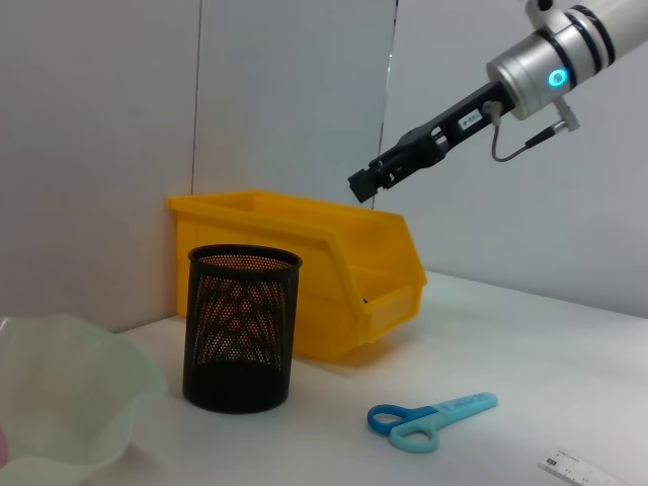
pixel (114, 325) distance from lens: 56.1 cm
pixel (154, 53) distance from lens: 54.3 cm
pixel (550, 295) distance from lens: 85.7 cm
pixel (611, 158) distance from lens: 80.2 cm
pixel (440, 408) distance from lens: 45.3 cm
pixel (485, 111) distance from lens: 51.5 cm
